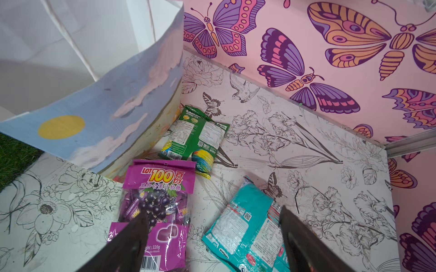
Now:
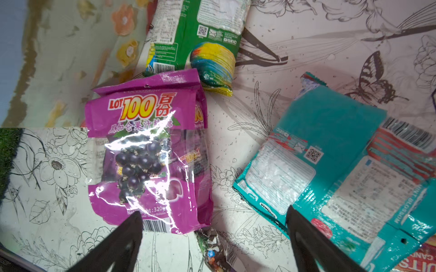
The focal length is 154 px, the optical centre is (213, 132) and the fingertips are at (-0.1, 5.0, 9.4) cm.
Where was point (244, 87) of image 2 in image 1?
[215, 175]
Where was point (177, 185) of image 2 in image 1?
[173, 229]
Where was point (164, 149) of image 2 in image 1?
[171, 203]
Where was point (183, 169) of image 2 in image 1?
[179, 218]
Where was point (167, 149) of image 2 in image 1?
[172, 203]
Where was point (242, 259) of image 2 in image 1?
out of view
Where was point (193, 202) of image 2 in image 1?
[183, 241]
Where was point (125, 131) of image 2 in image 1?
[151, 188]
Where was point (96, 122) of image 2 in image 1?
[130, 179]
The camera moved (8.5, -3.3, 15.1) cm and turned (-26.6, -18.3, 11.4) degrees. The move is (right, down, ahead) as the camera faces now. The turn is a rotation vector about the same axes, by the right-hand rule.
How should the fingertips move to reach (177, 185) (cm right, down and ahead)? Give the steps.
Same point in image 1: (173, 229)
Lens distortion: small
Without the rotation = (173, 229) rotated by (26.6, 18.3, -11.4) degrees = (236, 147)
Shift in x = 236 - 177 = 59 px
Pixels from centre = 236 - 213 = 23 px
Depth = (focal length · move right - pixels from centre · move ahead) / shift = (154 · 8.5 - 23 · 15.1) / 59 = (1309 - 347.3) / 59 = 961.7 / 59 = 16.3 cm
Right of the camera ≈ -3.9 cm
Down from the camera ≈ 5.3 cm
Offset = (right, down, depth) - fingertips = (-3.9, 5.3, 16.3) - (-0.1, 5.0, 9.4) = (-3.8, 0.3, 6.9) cm
Would the fingertips close on that exact spot? no
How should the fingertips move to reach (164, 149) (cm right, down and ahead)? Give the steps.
Same point in image 1: (171, 203)
Lens distortion: small
Without the rotation = (171, 203) rotated by (26.6, 18.3, -11.4) degrees = (230, 128)
Shift in x = 230 - 164 = 66 px
Pixels from centre = 230 - 213 = 17 px
Depth = (focal length · move right - pixels from centre · move ahead) / shift = (154 · 8.5 - 17 · 15.1) / 66 = (1309 - 256.7) / 66 = 1052.3 / 66 = 15.9 cm
Right of the camera ≈ -5.1 cm
Down from the camera ≈ 1.6 cm
Offset = (right, down, depth) - fingertips = (-5.1, 1.6, 15.9) - (-0.1, 5.0, 9.4) = (-5.0, -3.4, 6.5) cm
Would the fingertips close on that exact spot? no
